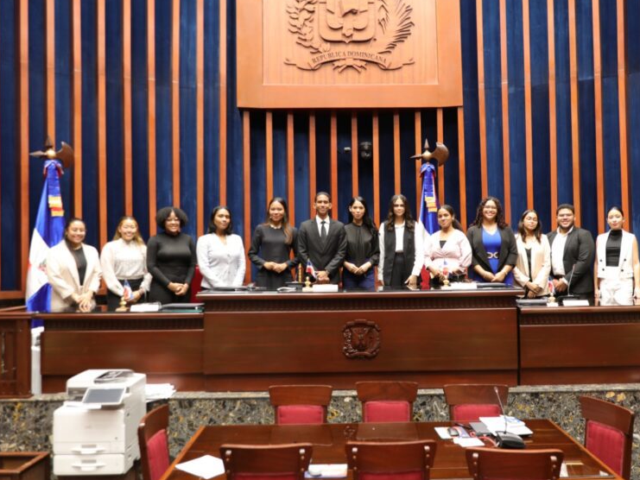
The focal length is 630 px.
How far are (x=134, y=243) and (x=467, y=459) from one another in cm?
375

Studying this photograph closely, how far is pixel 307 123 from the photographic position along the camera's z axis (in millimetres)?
7366

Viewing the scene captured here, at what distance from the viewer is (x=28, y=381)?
4.31 m

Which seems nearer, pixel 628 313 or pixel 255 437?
pixel 255 437

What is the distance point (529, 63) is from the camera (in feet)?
22.9

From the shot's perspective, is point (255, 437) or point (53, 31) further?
point (53, 31)

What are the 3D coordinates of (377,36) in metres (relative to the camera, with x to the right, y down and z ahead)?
(0.66, -2.31, 7.07)

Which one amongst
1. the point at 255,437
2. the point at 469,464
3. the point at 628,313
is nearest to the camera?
the point at 469,464

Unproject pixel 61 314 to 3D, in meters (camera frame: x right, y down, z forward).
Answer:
(-1.78, 0.52, 4.46)

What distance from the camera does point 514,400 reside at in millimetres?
4185

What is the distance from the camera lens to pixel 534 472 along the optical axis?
7.54 ft

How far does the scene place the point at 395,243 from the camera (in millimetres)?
5347

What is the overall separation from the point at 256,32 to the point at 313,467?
5.59 meters

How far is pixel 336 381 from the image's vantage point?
14.3 ft

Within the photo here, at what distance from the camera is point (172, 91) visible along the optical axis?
7.07 metres

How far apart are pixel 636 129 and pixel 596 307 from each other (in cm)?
310

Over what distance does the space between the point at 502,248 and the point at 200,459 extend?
3.31 m

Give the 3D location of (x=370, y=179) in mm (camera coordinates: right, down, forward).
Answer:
(602, -726, 7427)

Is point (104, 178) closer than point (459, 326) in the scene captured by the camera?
No

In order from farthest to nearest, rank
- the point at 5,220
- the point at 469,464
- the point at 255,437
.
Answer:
1. the point at 5,220
2. the point at 255,437
3. the point at 469,464

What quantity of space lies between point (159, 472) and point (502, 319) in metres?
2.47

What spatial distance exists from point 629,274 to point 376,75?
11.6ft

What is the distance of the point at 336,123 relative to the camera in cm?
726
